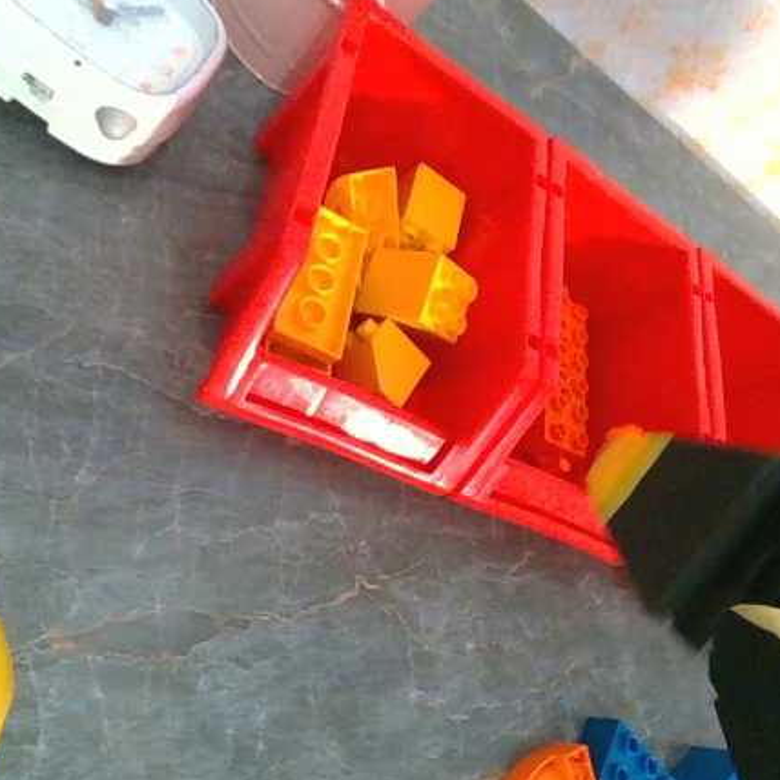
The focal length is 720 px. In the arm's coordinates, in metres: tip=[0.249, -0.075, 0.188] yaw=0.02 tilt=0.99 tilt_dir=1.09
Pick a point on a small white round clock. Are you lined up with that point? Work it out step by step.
Small white round clock: at (92, 24)
Spot straight below the gripper: (37, 654)
Gap right in the image ≈ -0.019 m (measured parallel to the ground, though from here the point appears right of the landing spot)
Gap up in the image ≈ 0.228 m
Image right, in the arm's axes = (cos(yaw), sin(yaw)) = (cos(0.02), sin(0.02)) = (1.000, 0.020)
Image up, in the arm's axes = (-sin(yaw), cos(yaw)) = (-0.020, 1.000)
Move = gap right * image right + gap up * image up = -0.019 * (1.000, 0.020) + 0.228 * (-0.020, 1.000) = (-0.024, 0.228) m
Goal = tip + move = (0.249, -0.075) + (-0.024, 0.228) = (0.225, 0.153) m
Length of the move = sqrt((-0.024)^2 + 0.228^2) = 0.229 m
Lined up (within 0.02 m)? 0.229 >= 0.02, so no
